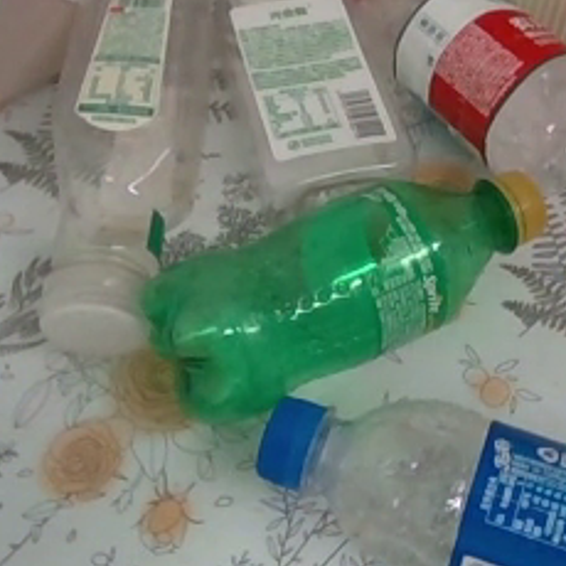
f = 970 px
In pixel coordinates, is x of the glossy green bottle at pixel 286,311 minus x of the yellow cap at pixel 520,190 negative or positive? negative
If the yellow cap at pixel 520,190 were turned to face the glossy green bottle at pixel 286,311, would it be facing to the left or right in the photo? left
